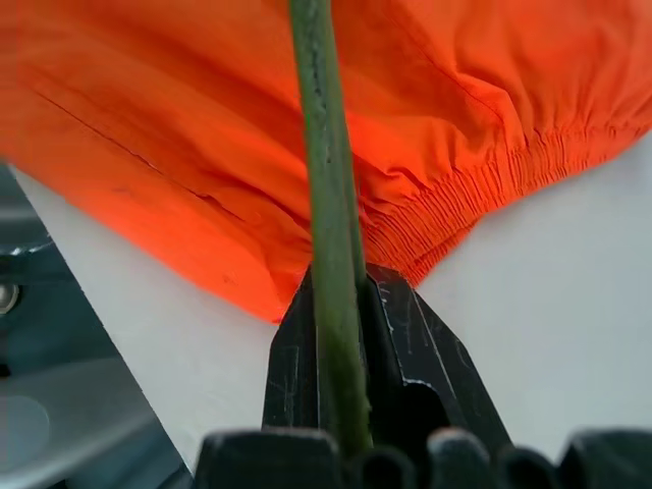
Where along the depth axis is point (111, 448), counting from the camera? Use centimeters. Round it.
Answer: 34 cm
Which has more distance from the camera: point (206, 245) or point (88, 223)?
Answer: Point (88, 223)
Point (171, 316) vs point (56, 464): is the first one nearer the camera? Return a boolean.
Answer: True
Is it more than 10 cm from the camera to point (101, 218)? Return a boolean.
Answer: True
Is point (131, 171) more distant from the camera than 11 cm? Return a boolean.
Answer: True
